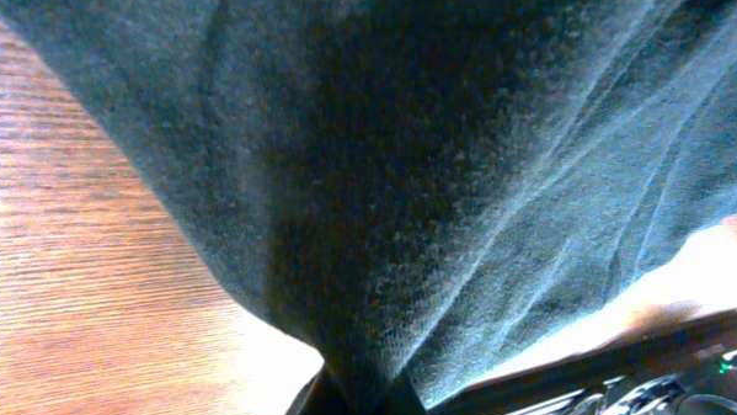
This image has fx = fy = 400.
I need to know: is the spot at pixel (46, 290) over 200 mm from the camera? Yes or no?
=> no
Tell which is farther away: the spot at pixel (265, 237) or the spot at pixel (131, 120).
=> the spot at pixel (265, 237)
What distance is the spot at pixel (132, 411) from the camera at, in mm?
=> 134 mm
